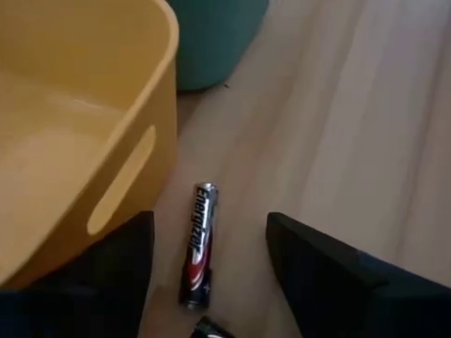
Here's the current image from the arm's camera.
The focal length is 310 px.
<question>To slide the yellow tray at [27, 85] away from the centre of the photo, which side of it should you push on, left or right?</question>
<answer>Right.</answer>
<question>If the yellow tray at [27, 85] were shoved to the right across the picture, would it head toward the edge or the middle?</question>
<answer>The middle.</answer>
